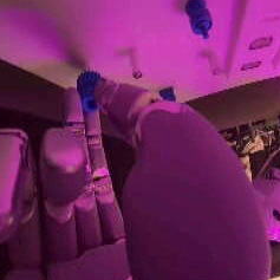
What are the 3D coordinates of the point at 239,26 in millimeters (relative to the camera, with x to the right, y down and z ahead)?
(77, -70, 99)

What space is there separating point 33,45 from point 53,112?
12.8 centimetres

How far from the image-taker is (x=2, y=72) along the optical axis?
0.340ft

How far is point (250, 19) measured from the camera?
3.53 inches

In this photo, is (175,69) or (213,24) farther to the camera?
(175,69)

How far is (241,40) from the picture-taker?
11.3cm

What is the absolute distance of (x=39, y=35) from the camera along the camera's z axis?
0.09m

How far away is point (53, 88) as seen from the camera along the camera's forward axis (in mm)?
151

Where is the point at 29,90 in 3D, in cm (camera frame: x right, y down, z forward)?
(-11.6, -4.4, 14.2)

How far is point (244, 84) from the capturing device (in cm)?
21.4

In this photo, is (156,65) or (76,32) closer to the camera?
(76,32)

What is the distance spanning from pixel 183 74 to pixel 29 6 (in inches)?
6.05

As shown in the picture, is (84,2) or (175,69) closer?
(84,2)

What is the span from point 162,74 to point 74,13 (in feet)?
0.35

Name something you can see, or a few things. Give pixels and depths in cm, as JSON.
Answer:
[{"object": "blue peg", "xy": [197, 14], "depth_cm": 8.4}]

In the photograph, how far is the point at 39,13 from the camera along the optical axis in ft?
0.23

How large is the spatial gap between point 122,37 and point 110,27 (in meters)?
0.01

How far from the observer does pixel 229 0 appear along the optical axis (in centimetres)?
8.4
